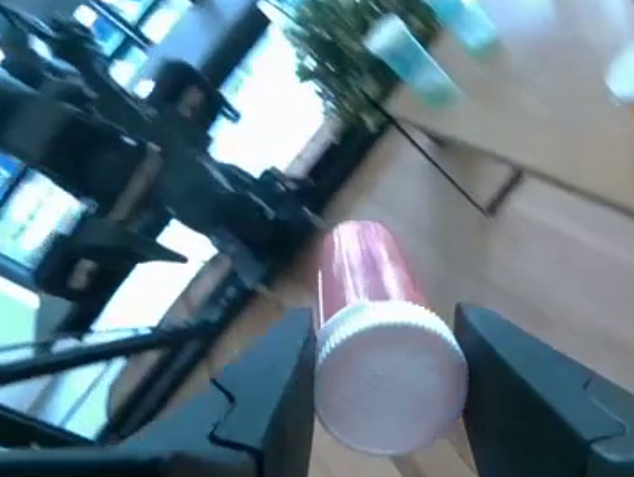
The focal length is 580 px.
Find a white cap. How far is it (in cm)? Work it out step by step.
Pixel: (389, 355)
Edges: (391, 302), (391, 454)
Apparent span = 454 − 302 = 152 px
Real span ≈ 2.6 cm
Distance = focal length × real span ÷ apparent span = 580 × 2.6 ÷ 152 = 9.9 cm
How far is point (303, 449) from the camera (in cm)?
8.5
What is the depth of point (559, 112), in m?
0.31
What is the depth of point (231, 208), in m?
0.69
